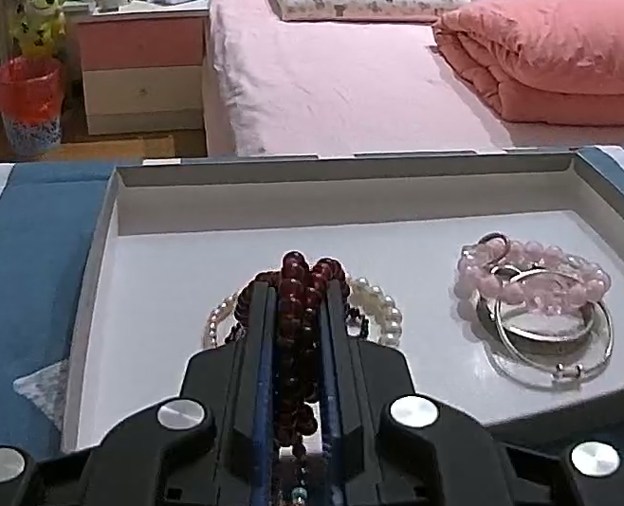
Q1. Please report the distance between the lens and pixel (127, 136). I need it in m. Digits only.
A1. 1.95

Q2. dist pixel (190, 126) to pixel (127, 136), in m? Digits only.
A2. 0.23

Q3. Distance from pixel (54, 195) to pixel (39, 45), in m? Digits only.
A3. 1.77

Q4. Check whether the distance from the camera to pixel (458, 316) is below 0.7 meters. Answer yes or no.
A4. Yes.

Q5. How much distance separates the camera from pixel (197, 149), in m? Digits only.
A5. 1.91

